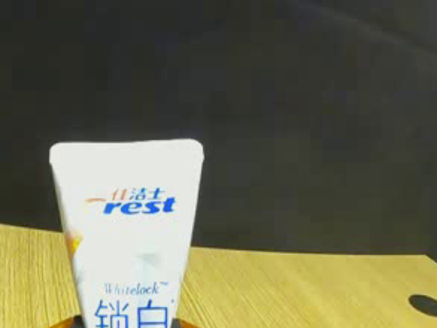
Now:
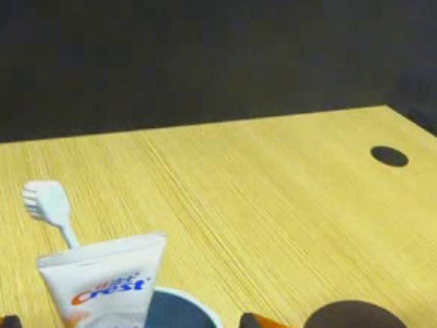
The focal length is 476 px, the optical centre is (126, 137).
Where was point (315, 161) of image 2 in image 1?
[349, 302]
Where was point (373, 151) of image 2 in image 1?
[411, 298]
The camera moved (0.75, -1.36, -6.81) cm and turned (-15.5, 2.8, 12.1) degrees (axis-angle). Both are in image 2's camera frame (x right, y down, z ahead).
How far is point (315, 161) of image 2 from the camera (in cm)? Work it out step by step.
Same point in image 1: (349, 302)
Lens distortion: too large to triangulate
Depth: about 56.9 cm
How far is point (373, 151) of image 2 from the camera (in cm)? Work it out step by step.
Same point in image 1: (411, 298)
Lens distortion: too large to triangulate
Depth: about 60.2 cm
